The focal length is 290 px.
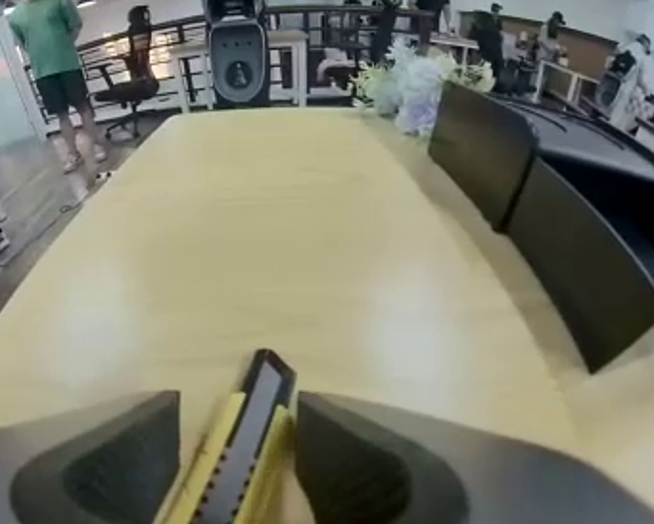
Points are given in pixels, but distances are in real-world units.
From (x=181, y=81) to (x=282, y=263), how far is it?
7.105ft

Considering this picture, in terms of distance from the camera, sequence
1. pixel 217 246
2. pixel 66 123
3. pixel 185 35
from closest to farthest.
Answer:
pixel 217 246
pixel 66 123
pixel 185 35

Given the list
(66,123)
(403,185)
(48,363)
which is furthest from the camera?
(66,123)

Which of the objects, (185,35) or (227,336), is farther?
(185,35)

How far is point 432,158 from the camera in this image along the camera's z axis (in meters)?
0.347

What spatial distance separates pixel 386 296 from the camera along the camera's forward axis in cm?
18.4

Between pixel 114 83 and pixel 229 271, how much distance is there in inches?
120.56

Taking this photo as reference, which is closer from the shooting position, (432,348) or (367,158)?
(432,348)

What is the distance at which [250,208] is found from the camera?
0.235 m

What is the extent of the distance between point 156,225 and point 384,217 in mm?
189

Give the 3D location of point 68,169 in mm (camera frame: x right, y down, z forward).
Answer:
(-1991, -751, 1611)

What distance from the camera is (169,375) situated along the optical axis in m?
0.127

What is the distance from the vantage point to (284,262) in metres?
0.195

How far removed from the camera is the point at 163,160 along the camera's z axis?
29.5cm

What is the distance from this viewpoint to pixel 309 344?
15.4cm

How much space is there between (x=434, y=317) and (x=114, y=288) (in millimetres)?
205

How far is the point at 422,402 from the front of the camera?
0.140 m

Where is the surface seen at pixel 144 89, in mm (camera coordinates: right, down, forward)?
(-1520, -1574, 1970)

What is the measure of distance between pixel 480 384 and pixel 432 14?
3448 mm

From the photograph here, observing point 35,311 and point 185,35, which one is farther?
point 185,35

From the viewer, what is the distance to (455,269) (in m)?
0.209

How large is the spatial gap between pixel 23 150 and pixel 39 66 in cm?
179.4

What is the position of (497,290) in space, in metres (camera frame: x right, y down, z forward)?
(0.118, 0.020, 0.200)
